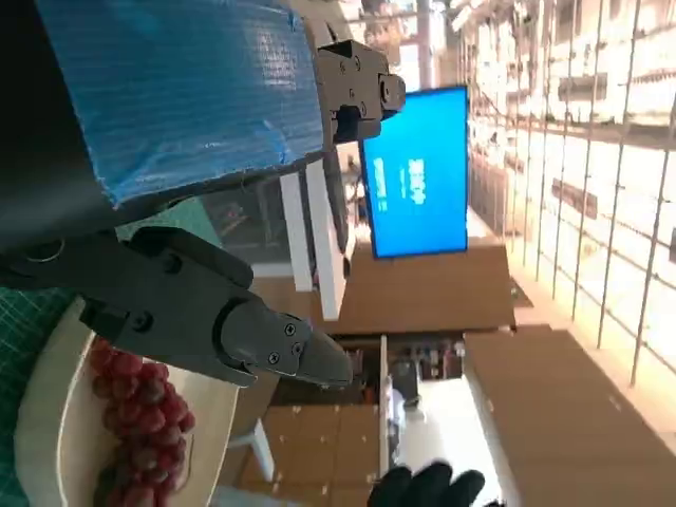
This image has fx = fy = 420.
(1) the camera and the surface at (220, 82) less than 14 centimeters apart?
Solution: Yes.
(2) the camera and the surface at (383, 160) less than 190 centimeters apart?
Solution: Yes.
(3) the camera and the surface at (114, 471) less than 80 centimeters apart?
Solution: Yes.
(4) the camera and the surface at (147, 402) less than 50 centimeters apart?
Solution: Yes.
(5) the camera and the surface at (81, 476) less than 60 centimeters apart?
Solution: Yes.
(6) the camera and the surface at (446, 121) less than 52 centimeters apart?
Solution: No.
